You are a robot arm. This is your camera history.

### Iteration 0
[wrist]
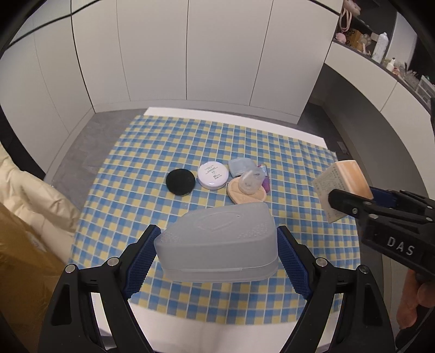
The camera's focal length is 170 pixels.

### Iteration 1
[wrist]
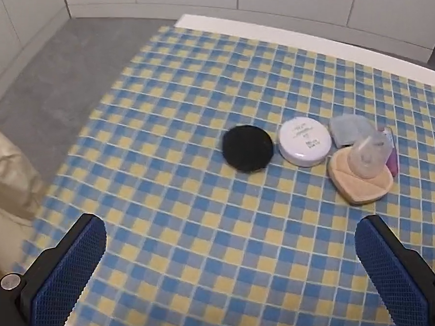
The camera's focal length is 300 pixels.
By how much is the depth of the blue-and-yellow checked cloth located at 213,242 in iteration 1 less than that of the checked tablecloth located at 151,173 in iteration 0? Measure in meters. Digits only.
0.058
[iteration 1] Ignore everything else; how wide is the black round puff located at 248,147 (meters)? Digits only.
0.053
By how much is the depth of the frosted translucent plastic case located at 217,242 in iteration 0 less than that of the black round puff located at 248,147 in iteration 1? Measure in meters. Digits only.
0.208
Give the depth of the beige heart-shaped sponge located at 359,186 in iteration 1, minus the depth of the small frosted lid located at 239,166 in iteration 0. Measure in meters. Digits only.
-0.048
